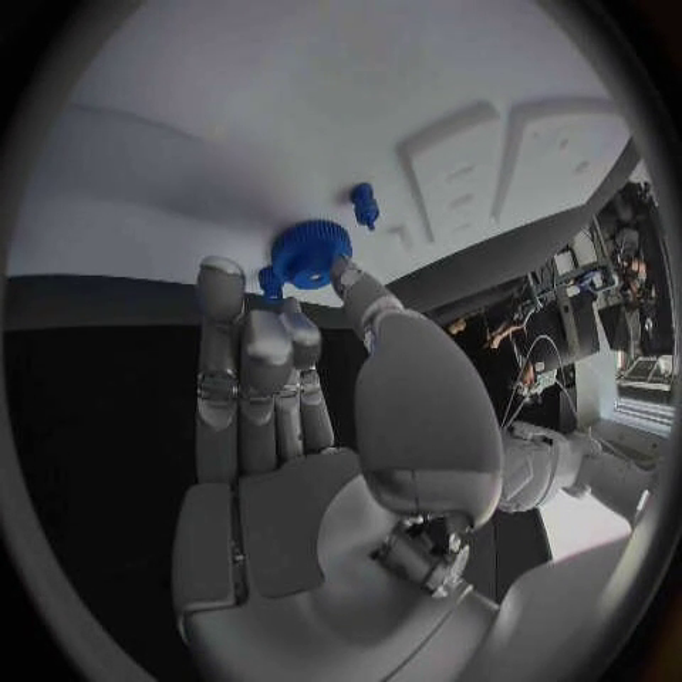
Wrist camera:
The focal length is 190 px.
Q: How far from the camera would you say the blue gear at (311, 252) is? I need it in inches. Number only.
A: 4.6
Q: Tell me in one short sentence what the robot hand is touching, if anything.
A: The thumb appears to be touching a large blue toothed wheel.
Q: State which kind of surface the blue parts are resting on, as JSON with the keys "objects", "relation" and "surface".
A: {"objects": "blue parts", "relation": "on", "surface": "pale tabletop"}
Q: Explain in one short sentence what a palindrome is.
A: A palindrome is a word or phrase that reads the same forwards and backwards.
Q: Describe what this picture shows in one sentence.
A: A grey robotic hand reaches towards blue gear-like parts on a pale surface, with cluttered equipment in the background on the right, seen through a round fisheye view.
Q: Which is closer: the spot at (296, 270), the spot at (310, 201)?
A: spot at (310, 201)
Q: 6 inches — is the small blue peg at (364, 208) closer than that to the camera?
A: yes
